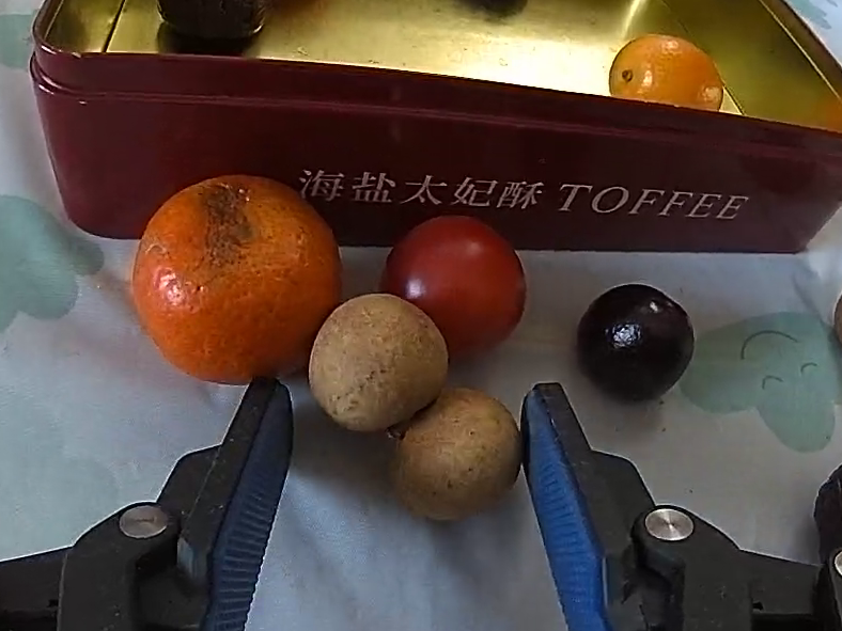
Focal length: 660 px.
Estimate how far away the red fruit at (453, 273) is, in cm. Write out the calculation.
Actual size ≈ 3.0 cm
Opposite edges: (410, 231), (512, 330)
Size in the image = √((512 - 410)² + (330 - 231)²) = 142 px
Distance = focal length × actual size / size in the image = 660 × 3.0 / 142 = 13.9 cm
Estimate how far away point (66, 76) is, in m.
0.113
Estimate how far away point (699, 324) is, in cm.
16.9
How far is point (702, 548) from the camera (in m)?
0.073
